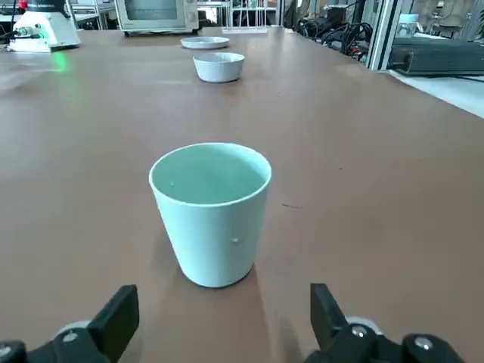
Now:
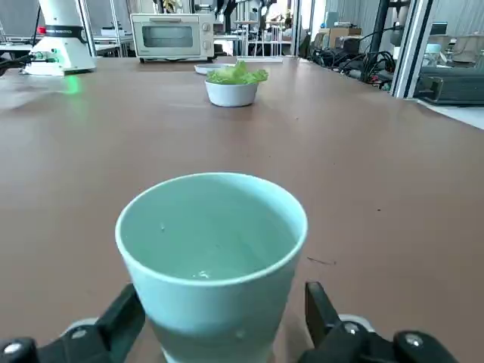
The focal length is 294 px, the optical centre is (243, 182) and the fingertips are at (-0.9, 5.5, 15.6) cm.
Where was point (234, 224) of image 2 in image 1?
[224, 178]
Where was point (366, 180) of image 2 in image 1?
[335, 145]
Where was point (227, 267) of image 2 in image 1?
[219, 200]
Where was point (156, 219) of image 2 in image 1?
[168, 179]
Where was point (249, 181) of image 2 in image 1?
[232, 148]
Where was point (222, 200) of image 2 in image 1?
[216, 161]
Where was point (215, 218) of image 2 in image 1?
[211, 174]
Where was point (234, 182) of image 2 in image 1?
[222, 149]
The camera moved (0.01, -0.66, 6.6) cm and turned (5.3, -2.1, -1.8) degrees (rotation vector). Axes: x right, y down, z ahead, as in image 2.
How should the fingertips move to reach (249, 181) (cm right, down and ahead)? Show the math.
Match in image 1: (232, 148)
Lens distortion: small
Corrected for the turn = (232, 148) rotated by (-5.3, 2.1, 1.8) degrees = (243, 175)
Parallax in x = 243 - 249 = -6 px, too small to triangulate
Depth: about 14.5 cm
Right of the camera = (x - centre x) * depth / focal length = (249 - 243) * 14.5 / 294 = 0.3 cm
Down from the camera = (y - centre y) * depth / focal length = (181 - 182) * 14.5 / 294 = 0.0 cm
Offset = (right, down, depth) - fingertips = (0.3, 0.0, 14.5) - (-0.9, 5.5, 15.6) = (1.2, -5.5, -1.1) cm
Between the fingers? no
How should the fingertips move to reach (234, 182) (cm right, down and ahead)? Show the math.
Match in image 1: (222, 149)
Lens distortion: small
Corrected for the turn = (222, 149) rotated by (-5.3, 2.1, 1.8) degrees = (234, 176)
Parallax in y = 176 - 182 = -6 px, too small to triangulate
Depth: about 14.8 cm
Right of the camera = (x - centre x) * depth / focal length = (234 - 243) * 14.8 / 294 = -0.5 cm
Down from the camera = (y - centre y) * depth / focal length = (182 - 182) * 14.8 / 294 = 0.0 cm
Offset = (right, down, depth) - fingertips = (-0.5, 0.0, 14.8) - (-0.9, 5.5, 15.6) = (0.4, -5.5, -0.8) cm
Between the fingers? no
